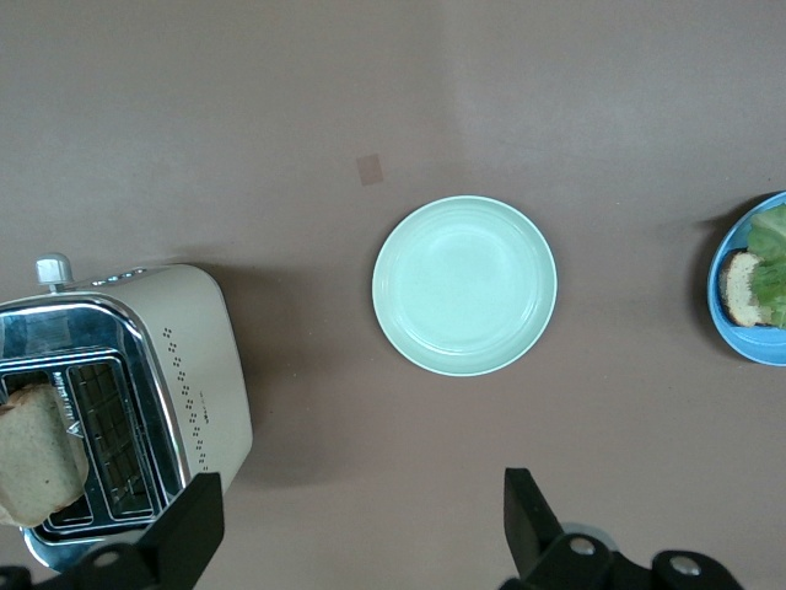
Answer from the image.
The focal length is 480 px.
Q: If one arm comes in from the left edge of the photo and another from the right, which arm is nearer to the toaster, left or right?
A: Left.
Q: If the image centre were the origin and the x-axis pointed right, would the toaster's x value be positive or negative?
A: Negative.
